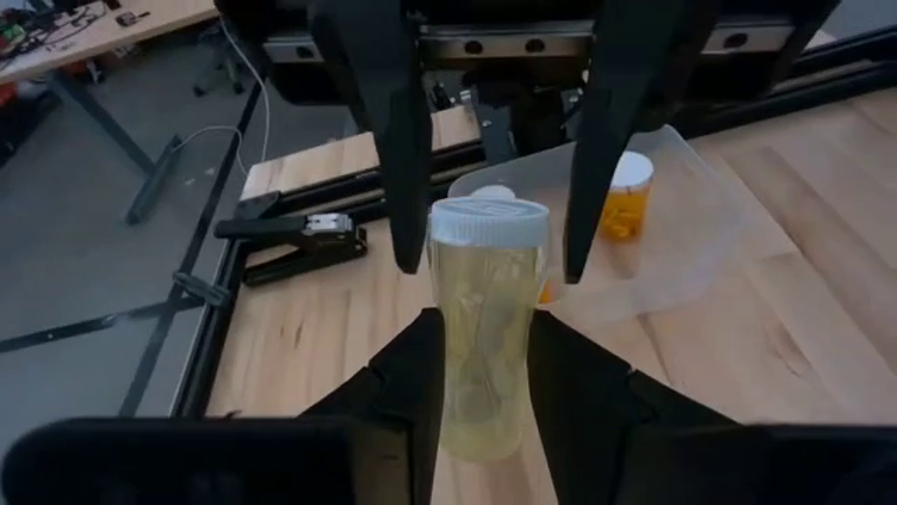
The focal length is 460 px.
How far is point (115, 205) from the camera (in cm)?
241.2
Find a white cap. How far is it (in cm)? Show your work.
Location: (474, 222)
Edges: (430, 220), (548, 224)
Size in the image = sqrt((548 - 430)**2 + (224 - 220)**2) = 118 px
Physical size ~ 2.8 cm
Depth = focal length * physical size / size in the image = 460 * 2.8 / 118 = 10.9 cm
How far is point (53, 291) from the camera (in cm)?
203.8
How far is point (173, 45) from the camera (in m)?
3.888
